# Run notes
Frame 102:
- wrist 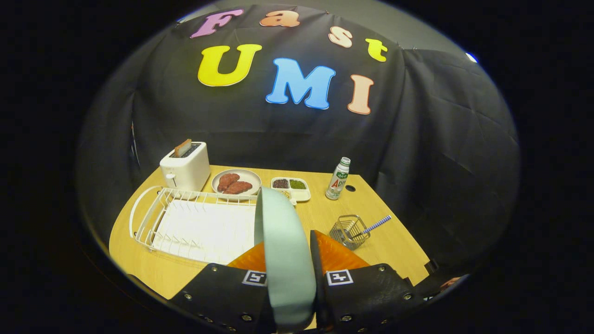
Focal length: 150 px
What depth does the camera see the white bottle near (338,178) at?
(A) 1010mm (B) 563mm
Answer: B
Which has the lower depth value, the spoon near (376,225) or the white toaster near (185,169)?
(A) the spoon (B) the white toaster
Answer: A
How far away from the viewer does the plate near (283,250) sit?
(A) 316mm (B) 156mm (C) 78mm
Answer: C
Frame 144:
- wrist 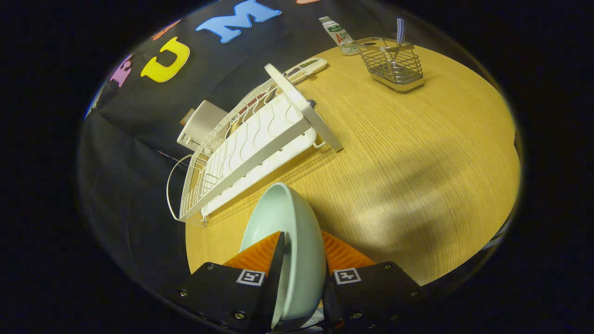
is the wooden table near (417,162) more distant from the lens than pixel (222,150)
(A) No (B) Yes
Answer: A
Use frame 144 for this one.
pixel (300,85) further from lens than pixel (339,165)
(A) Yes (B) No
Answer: A
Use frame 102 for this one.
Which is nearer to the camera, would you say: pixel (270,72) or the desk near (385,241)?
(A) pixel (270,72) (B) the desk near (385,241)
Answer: B
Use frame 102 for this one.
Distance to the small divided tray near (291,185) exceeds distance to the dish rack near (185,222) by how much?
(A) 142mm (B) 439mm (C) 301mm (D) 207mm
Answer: C
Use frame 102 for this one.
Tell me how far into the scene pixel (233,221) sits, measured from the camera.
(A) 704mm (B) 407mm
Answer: B
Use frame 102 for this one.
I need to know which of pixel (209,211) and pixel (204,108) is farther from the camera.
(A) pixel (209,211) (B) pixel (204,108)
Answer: B
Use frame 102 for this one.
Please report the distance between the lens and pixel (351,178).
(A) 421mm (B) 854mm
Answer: B
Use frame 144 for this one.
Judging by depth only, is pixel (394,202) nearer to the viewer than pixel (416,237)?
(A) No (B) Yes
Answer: A
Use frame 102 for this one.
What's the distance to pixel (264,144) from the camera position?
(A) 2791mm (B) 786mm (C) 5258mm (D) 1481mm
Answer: B
